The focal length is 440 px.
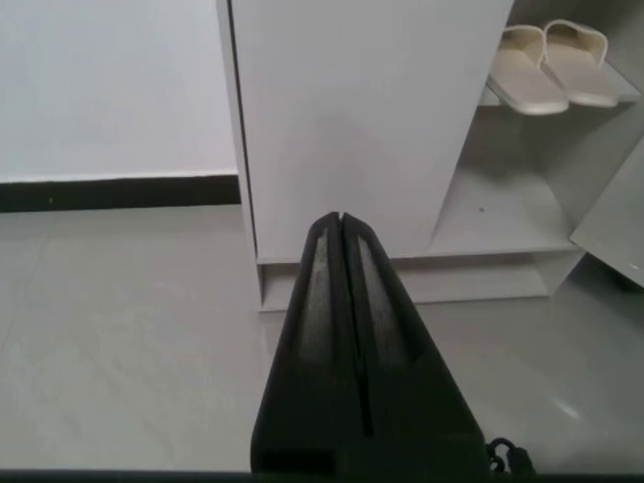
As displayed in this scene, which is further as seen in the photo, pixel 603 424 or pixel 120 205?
pixel 120 205

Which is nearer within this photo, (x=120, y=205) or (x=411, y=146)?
(x=411, y=146)

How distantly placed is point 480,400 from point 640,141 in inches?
14.22

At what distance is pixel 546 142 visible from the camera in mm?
649

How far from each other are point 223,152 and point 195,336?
287 mm

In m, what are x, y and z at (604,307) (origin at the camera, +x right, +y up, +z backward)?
(0.443, -0.105, -0.699)

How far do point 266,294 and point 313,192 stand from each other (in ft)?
0.746

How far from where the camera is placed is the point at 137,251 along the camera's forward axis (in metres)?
0.688

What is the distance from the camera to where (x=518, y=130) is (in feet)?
2.333

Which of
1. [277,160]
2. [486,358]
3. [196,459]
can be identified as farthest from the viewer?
[486,358]

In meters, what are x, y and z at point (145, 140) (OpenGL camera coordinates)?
(-0.272, 0.155, -0.654)

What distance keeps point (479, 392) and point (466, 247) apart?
19.9 cm

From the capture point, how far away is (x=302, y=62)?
35.4 centimetres

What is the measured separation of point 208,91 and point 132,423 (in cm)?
45.6

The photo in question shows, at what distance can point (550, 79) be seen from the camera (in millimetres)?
454

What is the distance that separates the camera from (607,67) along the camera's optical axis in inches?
20.20

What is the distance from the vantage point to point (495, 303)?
27.07 inches

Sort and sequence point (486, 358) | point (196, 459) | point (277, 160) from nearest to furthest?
point (277, 160) < point (196, 459) < point (486, 358)

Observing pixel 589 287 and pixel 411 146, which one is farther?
pixel 589 287

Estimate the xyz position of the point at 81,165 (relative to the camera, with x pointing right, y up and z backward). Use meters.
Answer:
(-0.383, 0.120, -0.671)

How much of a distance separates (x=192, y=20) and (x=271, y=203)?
273 mm

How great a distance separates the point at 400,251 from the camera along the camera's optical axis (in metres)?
0.555

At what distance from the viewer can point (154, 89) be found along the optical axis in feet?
1.964
